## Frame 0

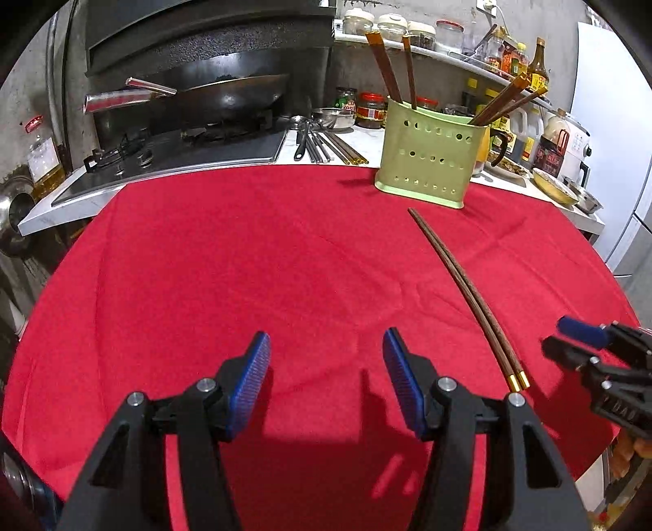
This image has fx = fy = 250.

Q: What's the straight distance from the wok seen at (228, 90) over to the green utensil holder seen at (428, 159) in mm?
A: 386
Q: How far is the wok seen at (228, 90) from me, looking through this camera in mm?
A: 360
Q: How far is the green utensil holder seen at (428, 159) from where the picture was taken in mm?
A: 294
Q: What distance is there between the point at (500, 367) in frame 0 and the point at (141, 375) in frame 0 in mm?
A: 282
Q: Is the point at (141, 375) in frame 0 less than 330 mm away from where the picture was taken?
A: yes
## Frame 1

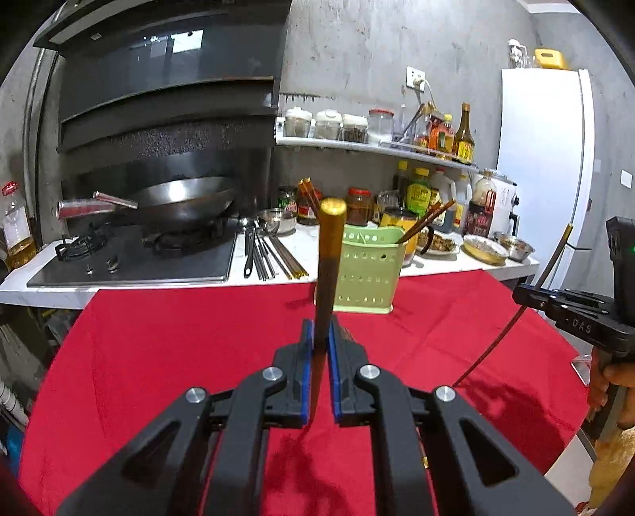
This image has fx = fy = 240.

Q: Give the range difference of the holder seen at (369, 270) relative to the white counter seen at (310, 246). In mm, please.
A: -294
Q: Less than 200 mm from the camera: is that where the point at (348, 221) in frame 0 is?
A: no
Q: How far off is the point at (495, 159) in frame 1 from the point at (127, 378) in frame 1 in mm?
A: 1543
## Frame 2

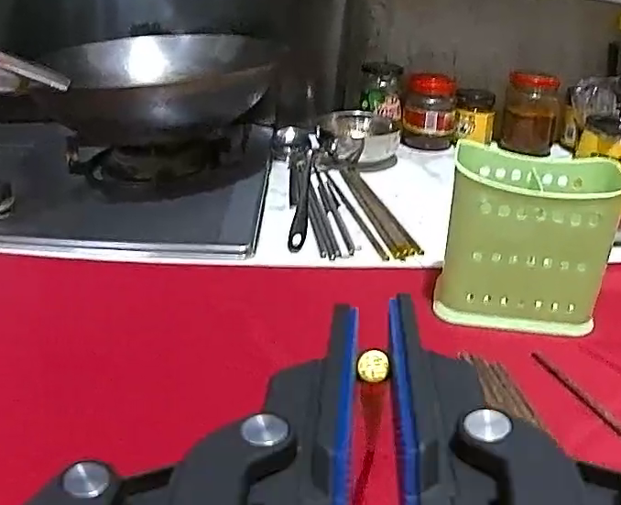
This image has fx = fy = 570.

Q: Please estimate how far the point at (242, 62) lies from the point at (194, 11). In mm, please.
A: 148
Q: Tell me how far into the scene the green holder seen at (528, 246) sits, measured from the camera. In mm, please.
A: 415
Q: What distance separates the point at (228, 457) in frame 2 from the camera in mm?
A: 72
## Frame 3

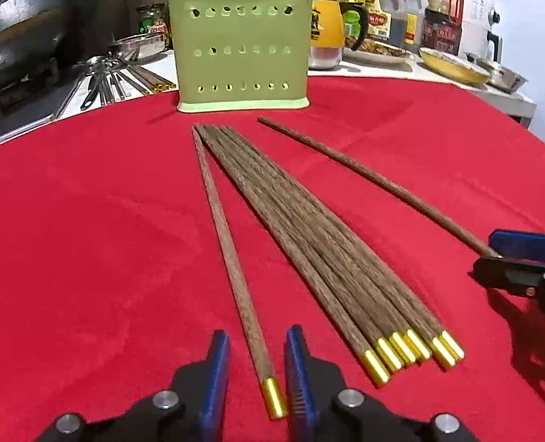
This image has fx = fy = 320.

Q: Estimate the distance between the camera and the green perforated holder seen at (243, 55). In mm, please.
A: 283
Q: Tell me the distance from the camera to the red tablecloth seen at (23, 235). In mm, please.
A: 173
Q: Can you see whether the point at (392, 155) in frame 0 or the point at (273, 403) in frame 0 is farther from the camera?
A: point at (392, 155) in frame 0
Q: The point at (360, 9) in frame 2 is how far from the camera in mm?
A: 832
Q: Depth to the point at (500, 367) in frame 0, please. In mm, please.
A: 159
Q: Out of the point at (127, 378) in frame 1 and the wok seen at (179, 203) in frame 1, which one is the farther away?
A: wok seen at (179, 203) in frame 1
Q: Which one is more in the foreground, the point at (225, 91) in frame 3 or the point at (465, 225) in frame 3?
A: point at (465, 225) in frame 3
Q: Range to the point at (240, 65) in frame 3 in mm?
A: 291
